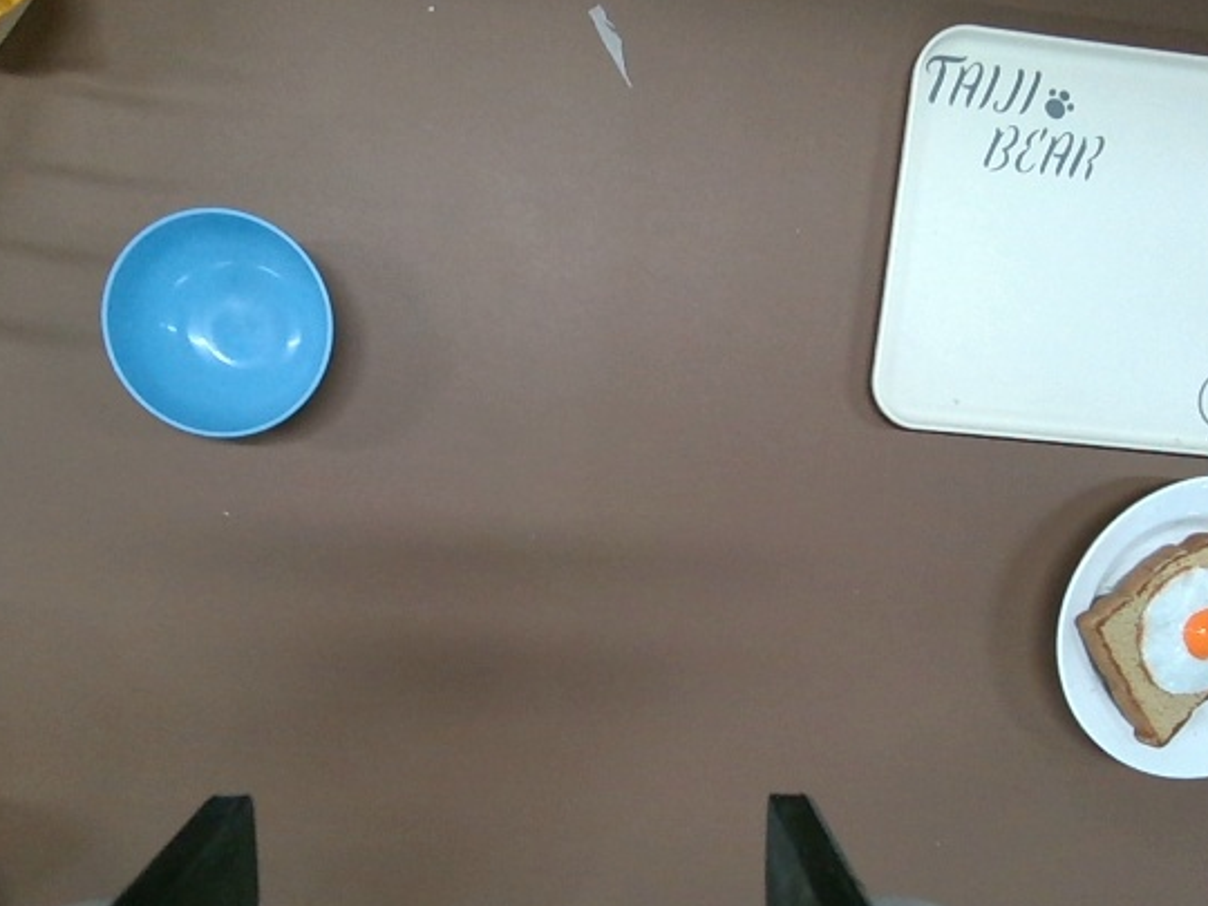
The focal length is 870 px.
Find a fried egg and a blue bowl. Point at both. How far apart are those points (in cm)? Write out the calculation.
Fried egg: pixel (1195, 638), depth ≈ 59.9 cm
Blue bowl: pixel (215, 318), depth ≈ 55.2 cm
Difference in the image plane ≈ 69.7 cm
Depth difference = 59.9 − 55.2 = 4.7 cm
Distance = √(difference in the image plane² + depth difference²) = √(69.7² + 4.7²) = 69.9 cm
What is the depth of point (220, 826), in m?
0.14
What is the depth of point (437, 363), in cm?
57.8
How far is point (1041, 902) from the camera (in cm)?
66.5
